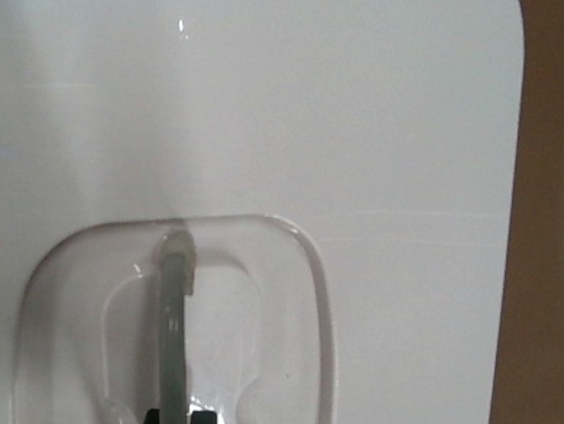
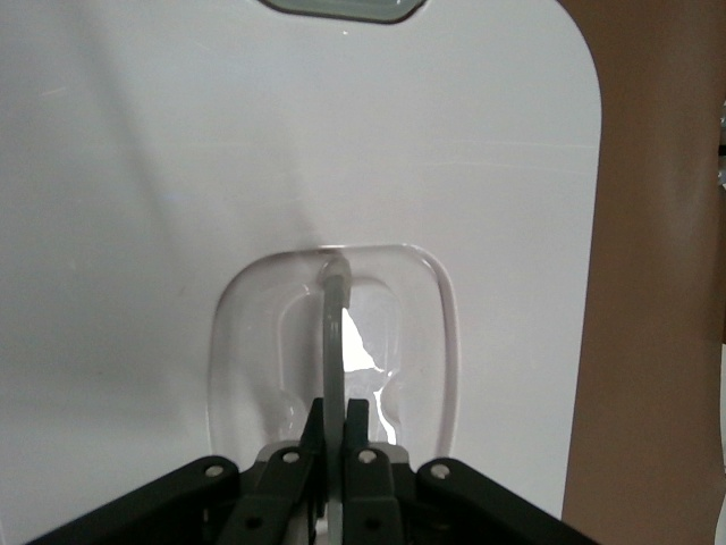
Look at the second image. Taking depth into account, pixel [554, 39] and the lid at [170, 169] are 0.162m apart.
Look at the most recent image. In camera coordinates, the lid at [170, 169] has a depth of 0.137m.
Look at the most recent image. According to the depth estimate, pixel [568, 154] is 0.197m from the camera.
